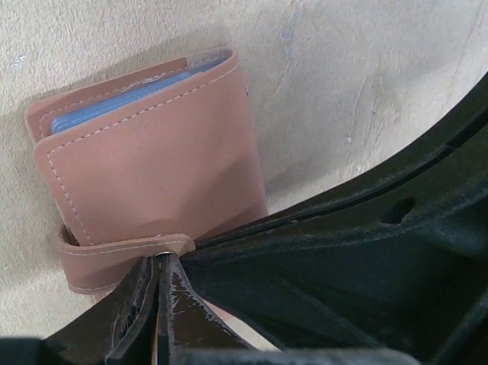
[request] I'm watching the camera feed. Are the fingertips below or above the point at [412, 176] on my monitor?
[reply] below
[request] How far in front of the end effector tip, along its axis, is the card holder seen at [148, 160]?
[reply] about 0.018m
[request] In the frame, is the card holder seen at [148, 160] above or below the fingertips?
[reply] above
